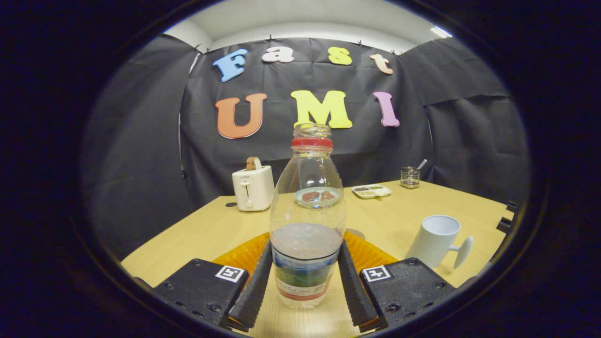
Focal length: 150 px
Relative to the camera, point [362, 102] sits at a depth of 853 mm.
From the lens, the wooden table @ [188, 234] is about 337 mm away.
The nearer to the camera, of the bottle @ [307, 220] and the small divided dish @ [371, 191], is the bottle.
